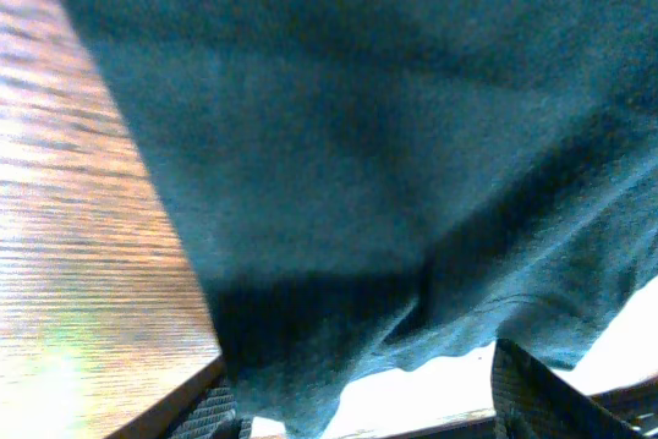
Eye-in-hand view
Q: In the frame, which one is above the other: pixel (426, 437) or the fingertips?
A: The fingertips appear above pixel (426, 437) in the frame.
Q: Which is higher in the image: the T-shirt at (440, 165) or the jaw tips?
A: In the image, the T-shirt at (440, 165) appears higher than the jaw tips.
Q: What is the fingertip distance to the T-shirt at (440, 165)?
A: It measures 52 millimeters.
